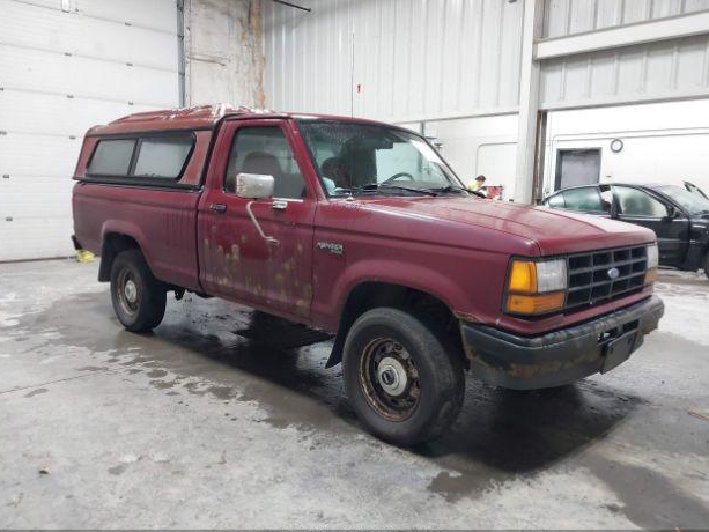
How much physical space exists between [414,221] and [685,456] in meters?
2.01

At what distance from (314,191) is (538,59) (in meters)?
6.80

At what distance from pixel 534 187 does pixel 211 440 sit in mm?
7671

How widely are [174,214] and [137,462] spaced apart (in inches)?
82.4

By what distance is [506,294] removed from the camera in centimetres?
252

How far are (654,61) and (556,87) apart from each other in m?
1.41

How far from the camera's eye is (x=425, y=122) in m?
10.4

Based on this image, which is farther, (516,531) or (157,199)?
(157,199)

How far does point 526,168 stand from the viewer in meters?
9.06

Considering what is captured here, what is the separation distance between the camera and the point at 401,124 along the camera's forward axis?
35.9 feet

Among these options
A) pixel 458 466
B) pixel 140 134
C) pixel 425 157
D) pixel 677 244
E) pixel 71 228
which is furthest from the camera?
pixel 71 228

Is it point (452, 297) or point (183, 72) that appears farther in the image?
point (183, 72)

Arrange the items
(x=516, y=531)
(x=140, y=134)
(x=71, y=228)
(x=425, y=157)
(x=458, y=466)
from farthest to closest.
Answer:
(x=71, y=228) → (x=140, y=134) → (x=425, y=157) → (x=458, y=466) → (x=516, y=531)

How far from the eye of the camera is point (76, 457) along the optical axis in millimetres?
2864

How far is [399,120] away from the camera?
10.6m

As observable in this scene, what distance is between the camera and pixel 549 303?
2575mm

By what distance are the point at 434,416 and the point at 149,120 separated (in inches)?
149

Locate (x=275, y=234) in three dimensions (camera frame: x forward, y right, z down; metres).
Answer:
(3.52, -0.51, -0.21)

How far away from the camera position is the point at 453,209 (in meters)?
3.02

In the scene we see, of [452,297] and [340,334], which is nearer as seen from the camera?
[452,297]

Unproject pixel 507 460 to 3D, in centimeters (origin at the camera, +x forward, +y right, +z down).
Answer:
(291, 82, 104)

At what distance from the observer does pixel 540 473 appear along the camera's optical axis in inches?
110

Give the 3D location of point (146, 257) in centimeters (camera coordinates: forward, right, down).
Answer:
(472, -181, -8)
